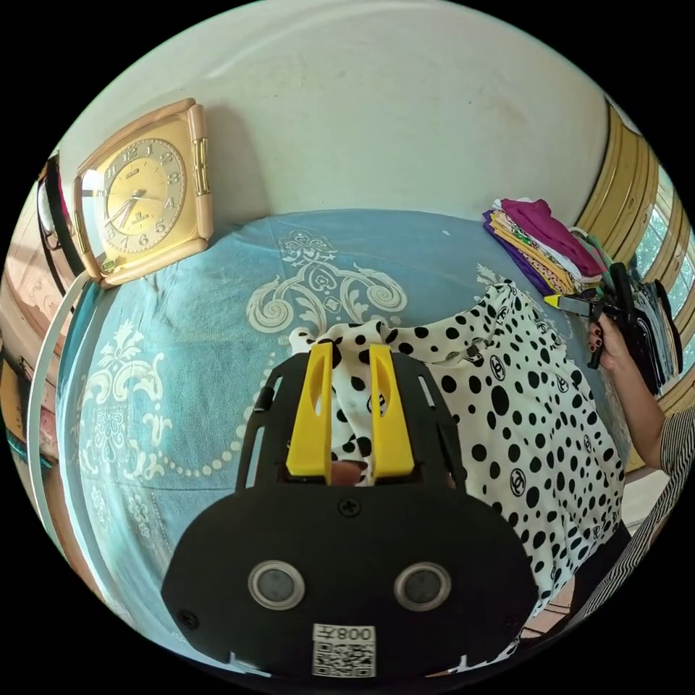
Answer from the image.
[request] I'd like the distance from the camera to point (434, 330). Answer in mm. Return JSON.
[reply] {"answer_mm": 270}
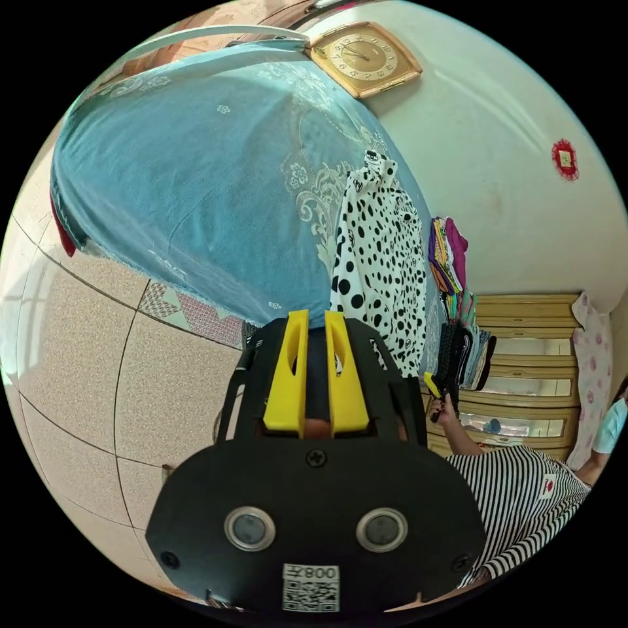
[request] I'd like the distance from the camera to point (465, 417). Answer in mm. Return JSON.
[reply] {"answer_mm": 1283}
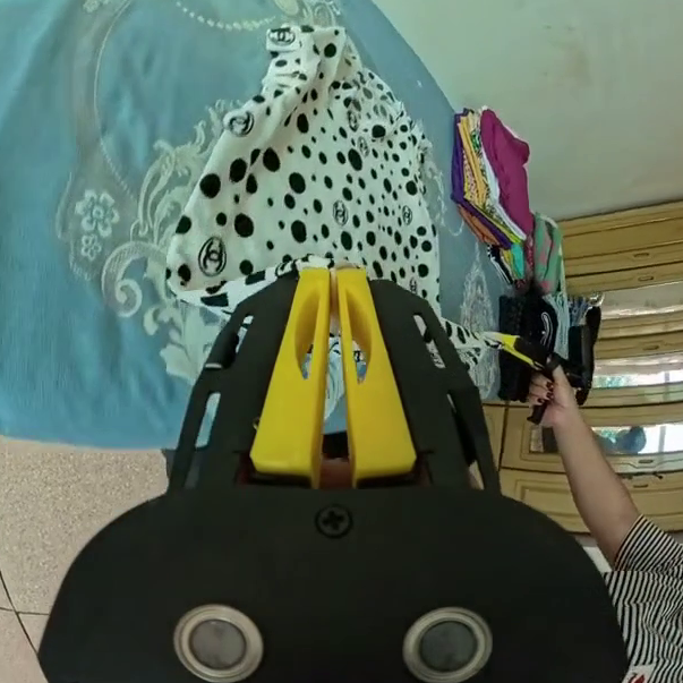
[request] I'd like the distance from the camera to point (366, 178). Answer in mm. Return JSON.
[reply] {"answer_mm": 478}
